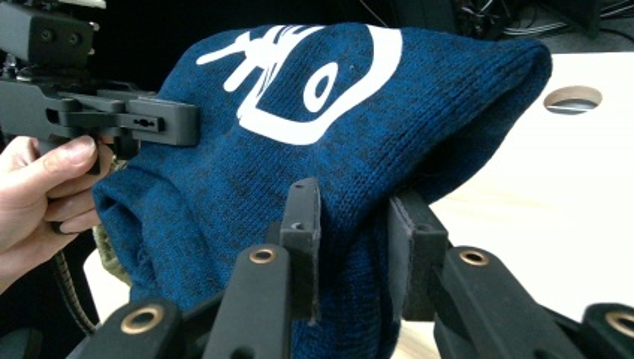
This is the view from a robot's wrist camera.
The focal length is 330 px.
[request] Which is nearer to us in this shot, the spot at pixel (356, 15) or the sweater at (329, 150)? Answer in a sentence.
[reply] Pretty sure it's the sweater at (329, 150).
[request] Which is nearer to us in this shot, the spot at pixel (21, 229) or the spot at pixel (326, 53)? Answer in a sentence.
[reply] Pretty sure it's the spot at pixel (326, 53).
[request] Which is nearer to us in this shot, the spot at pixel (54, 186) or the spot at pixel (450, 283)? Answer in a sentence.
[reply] Pretty sure it's the spot at pixel (450, 283).
